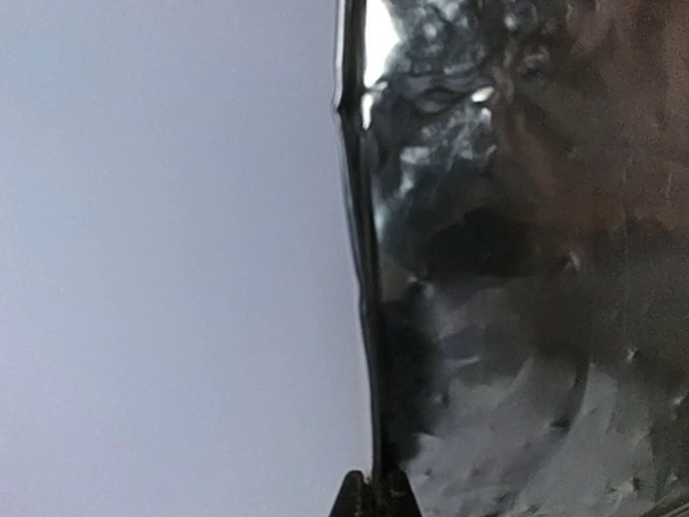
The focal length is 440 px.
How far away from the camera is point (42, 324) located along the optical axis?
10.99 inches

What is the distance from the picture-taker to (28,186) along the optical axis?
28.4cm

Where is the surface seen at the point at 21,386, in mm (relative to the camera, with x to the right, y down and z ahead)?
(-263, 101, 284)

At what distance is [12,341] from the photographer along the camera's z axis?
11.19 inches

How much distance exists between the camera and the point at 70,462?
28.0 centimetres

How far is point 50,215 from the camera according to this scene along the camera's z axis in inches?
10.98

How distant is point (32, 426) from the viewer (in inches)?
11.20

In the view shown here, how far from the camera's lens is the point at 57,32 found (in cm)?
29.7

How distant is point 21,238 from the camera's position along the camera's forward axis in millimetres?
283

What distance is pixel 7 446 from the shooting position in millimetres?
285

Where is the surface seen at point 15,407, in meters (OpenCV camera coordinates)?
(-0.276, 0.121, 0.286)
